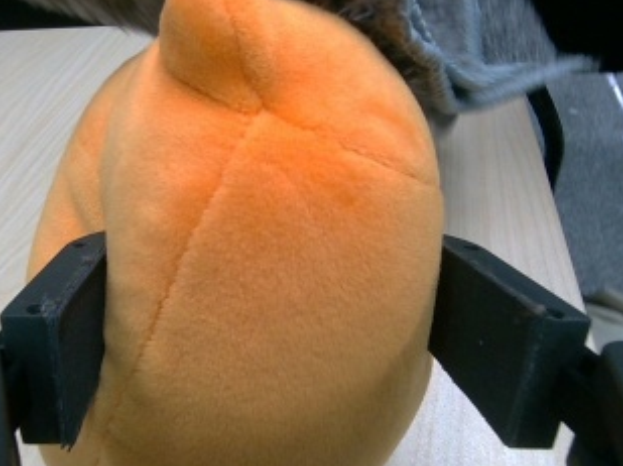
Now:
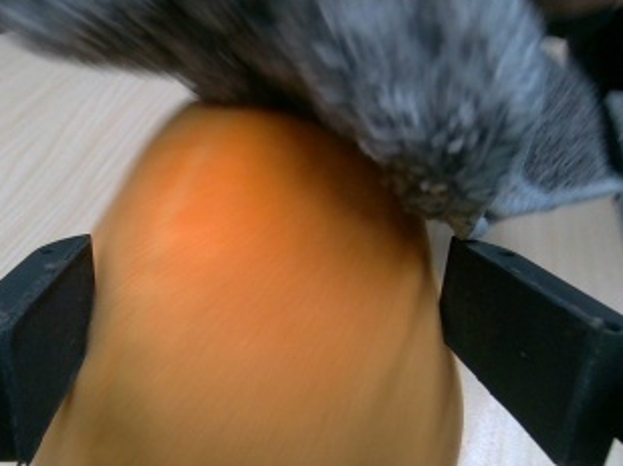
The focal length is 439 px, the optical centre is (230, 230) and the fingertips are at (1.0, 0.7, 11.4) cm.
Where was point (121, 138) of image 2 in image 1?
[53, 137]
